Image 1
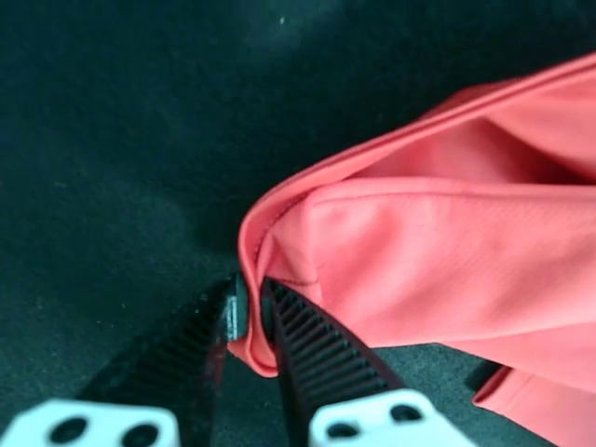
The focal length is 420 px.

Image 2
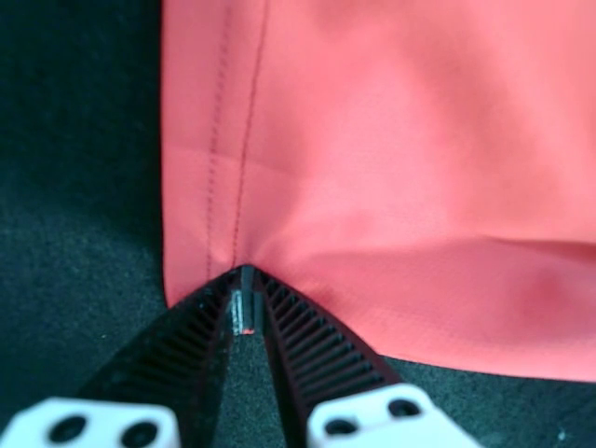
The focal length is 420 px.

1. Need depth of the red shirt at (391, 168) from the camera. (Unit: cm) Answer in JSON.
{"estimate_cm": 12.5}
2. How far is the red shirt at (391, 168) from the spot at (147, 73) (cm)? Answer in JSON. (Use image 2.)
{"estimate_cm": 7.3}
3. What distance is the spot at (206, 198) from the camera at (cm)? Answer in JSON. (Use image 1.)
{"estimate_cm": 15.7}
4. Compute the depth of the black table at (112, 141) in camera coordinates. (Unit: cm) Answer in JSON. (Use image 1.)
{"estimate_cm": 15.4}
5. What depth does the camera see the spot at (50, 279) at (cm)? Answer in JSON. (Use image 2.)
{"estimate_cm": 13.4}
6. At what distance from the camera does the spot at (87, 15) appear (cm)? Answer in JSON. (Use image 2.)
{"estimate_cm": 11.1}
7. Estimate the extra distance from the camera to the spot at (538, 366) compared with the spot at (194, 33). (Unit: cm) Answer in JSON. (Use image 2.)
{"estimate_cm": 3.2}
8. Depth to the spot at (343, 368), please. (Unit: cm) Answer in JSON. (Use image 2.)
{"estimate_cm": 9.0}
